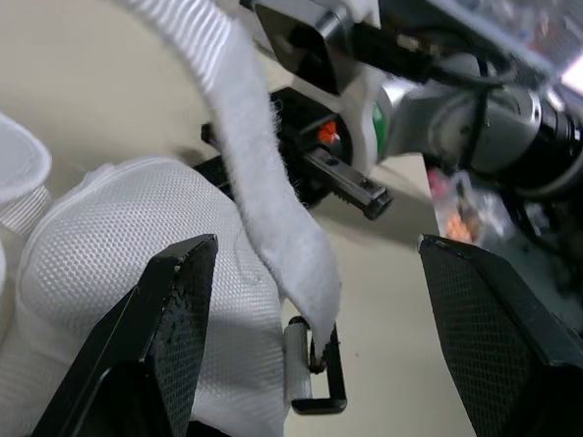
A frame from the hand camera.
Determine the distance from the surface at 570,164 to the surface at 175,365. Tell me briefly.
They're about 28.4 centimetres apart.
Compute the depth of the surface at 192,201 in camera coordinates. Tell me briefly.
It's 13.8 centimetres away.
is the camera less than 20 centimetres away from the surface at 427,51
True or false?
true
